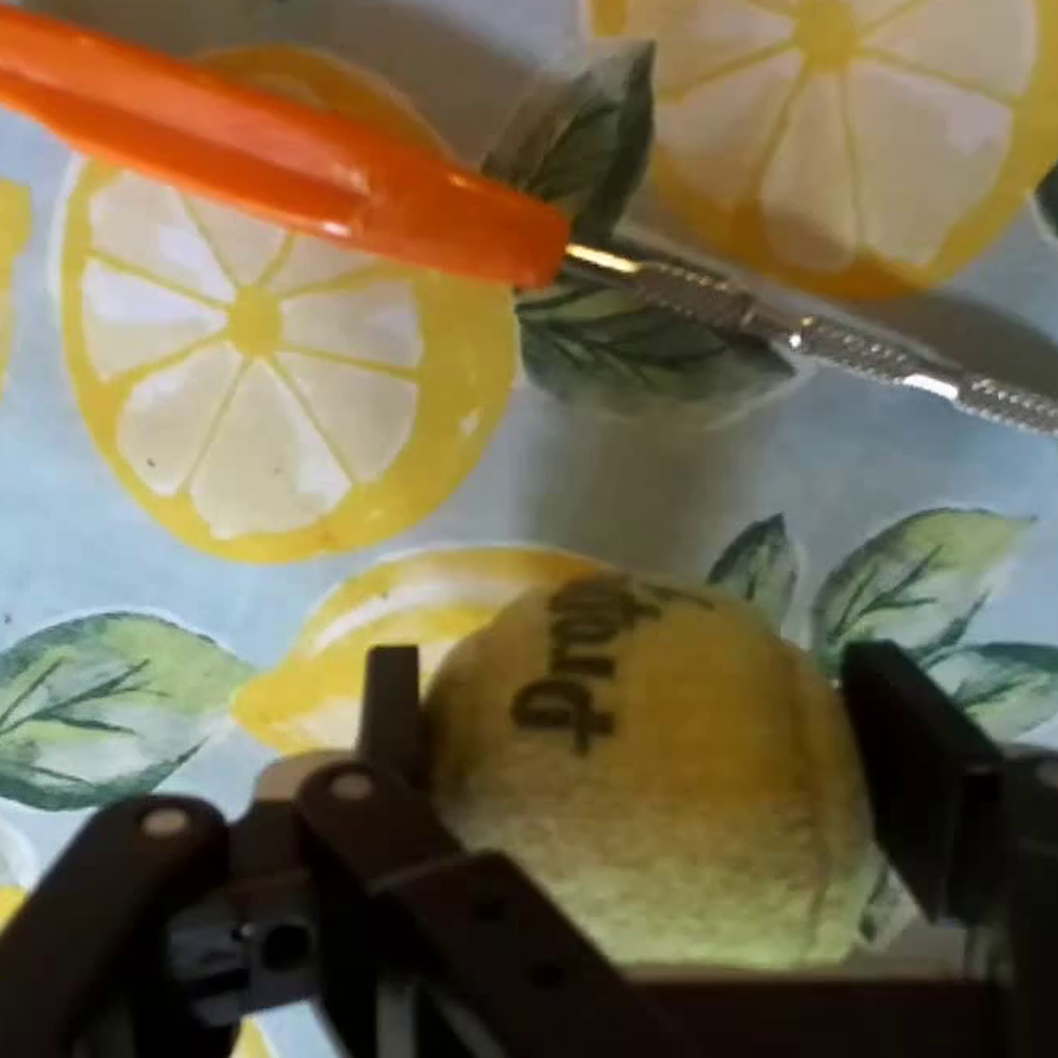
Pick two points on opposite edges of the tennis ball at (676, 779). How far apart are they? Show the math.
Real span ≈ 6.2 cm
Edge pixels: (481, 625), (860, 924)
Span in pixels = sqrt((860 - 481)^2 + (924 - 625)^2) = 483 px
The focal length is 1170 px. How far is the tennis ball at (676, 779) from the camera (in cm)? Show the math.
Distance = focal length * real span / span in pixels = 1170 * 6.2 / 483 = 15.0 cm
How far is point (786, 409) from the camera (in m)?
0.191
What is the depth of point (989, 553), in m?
0.198
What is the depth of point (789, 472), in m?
0.195
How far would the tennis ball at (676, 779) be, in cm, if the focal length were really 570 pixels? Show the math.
Distance = focal length * real span / span in pixels = 570 * 6.2 / 483 = 7.3 cm
